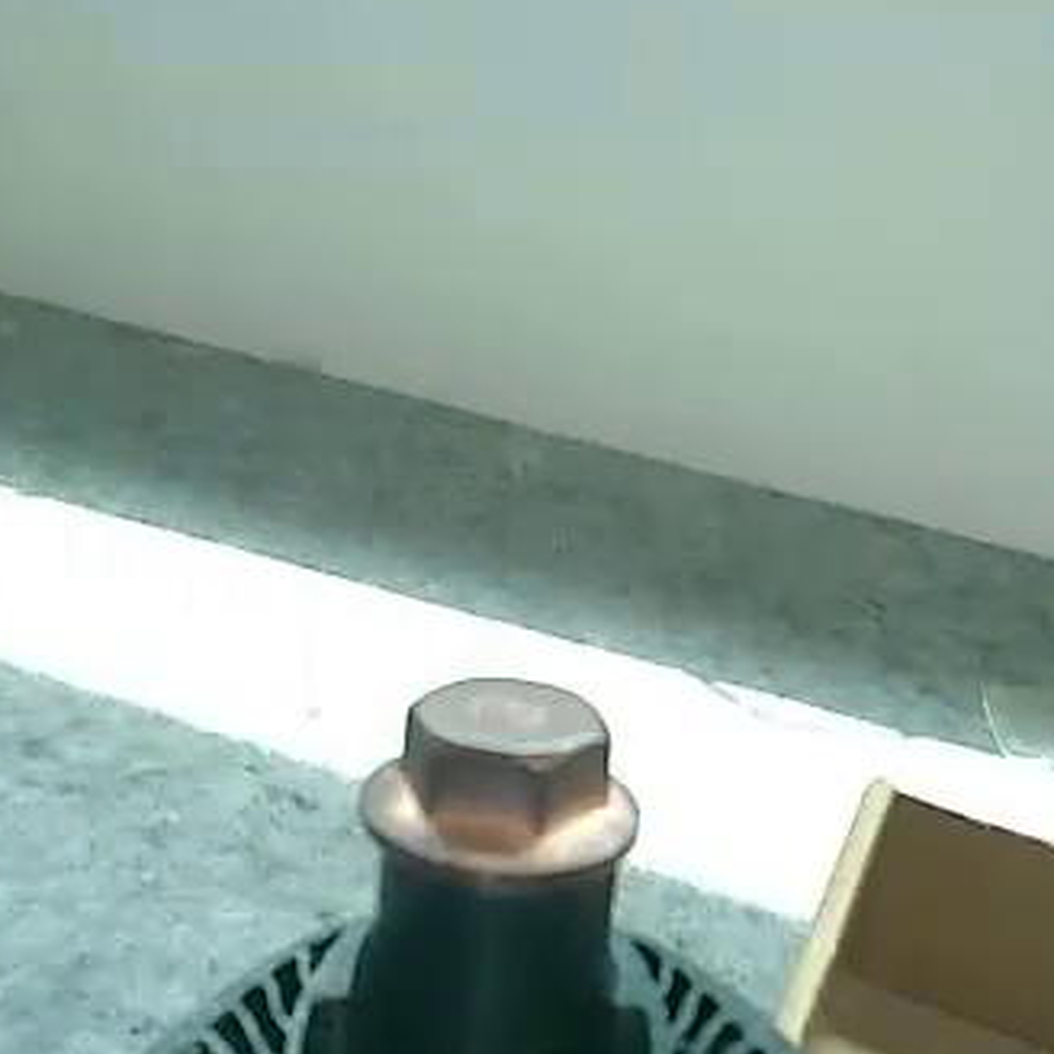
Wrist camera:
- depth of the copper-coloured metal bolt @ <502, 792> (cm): 10.3
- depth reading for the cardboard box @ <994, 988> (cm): 28.2
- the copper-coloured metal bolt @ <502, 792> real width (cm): 1.8
